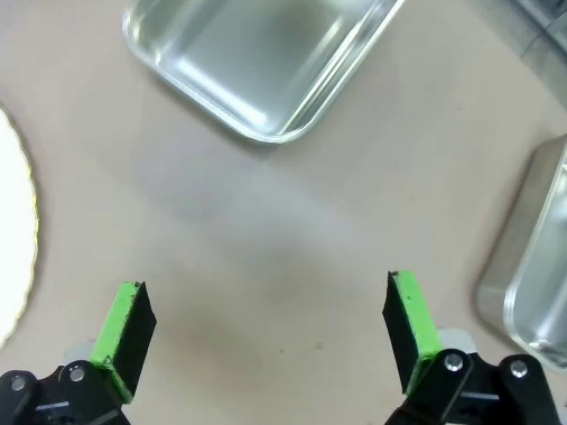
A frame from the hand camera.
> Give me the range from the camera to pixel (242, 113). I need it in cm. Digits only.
26.1
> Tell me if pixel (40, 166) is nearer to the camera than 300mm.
Yes.
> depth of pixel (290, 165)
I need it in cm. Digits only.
26.9
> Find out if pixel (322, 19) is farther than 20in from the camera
No.
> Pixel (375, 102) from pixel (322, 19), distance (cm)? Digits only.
7.2
